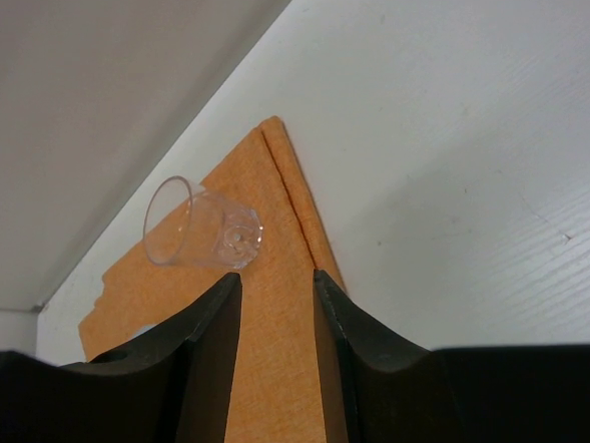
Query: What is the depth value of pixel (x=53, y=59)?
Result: It's about 45.9 cm away.
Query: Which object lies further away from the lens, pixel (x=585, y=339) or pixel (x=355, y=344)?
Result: Pixel (x=585, y=339), I'd say.
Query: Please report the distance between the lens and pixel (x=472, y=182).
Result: Roughly 27.1 cm from the viewpoint.
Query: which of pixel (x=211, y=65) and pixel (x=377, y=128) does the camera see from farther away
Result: My answer is pixel (x=211, y=65).
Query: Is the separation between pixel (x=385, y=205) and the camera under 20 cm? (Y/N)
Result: N
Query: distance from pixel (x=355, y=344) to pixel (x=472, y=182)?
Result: ~22.6 cm
